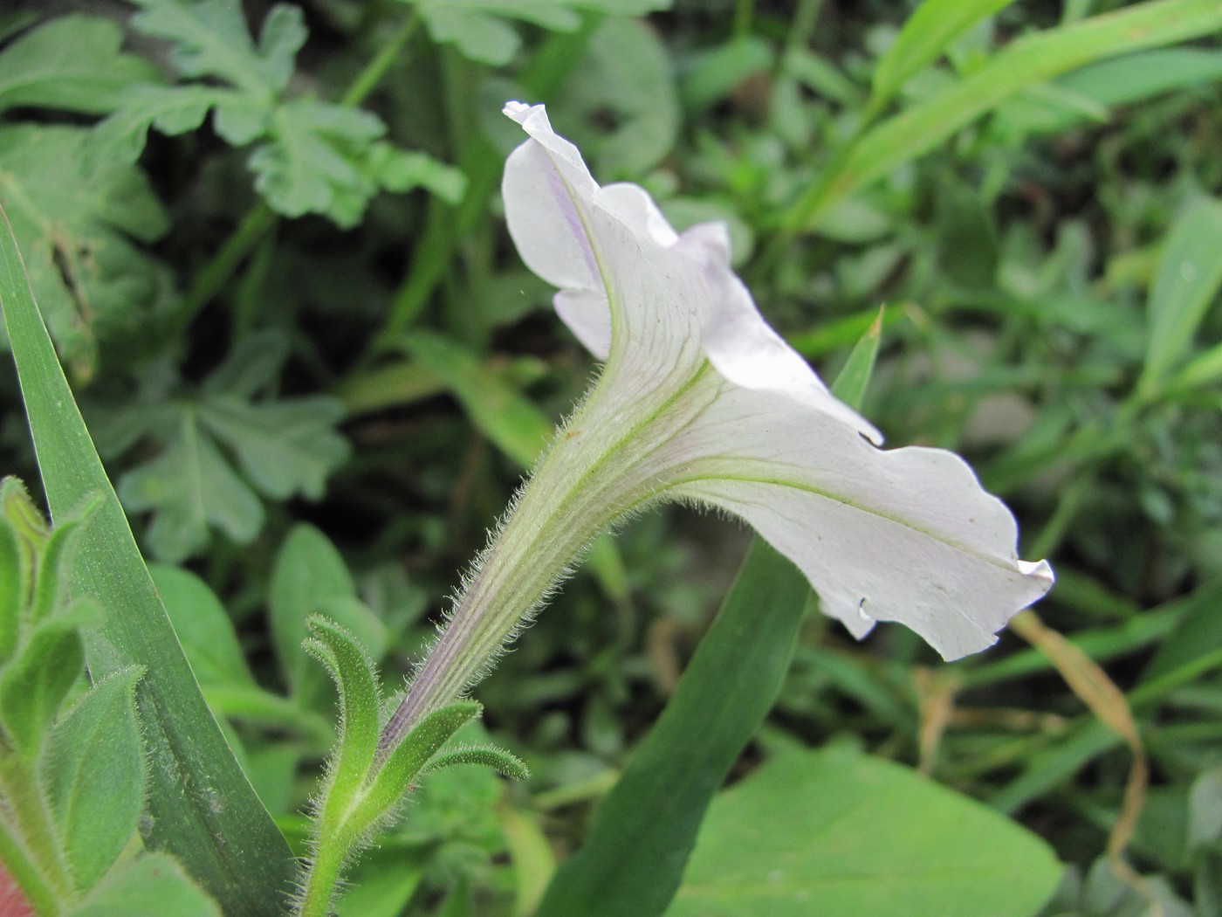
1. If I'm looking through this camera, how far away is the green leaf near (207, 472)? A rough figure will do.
approximately 14 cm
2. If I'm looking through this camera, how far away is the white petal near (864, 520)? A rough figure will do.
approximately 9 cm
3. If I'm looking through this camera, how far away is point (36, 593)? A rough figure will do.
approximately 8 cm
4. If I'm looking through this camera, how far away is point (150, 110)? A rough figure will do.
approximately 12 cm
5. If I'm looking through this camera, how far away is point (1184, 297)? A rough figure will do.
approximately 17 cm
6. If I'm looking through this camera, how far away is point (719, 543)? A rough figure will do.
approximately 19 cm
